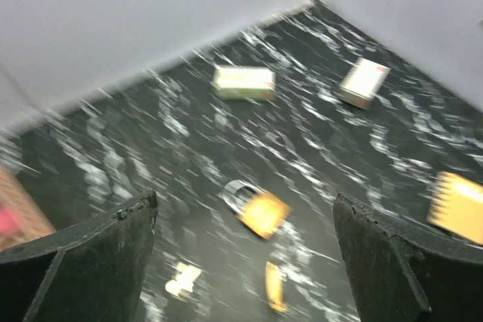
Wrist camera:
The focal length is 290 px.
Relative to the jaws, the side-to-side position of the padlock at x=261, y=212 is 22 mm right.
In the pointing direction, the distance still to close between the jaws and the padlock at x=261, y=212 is 151 mm.
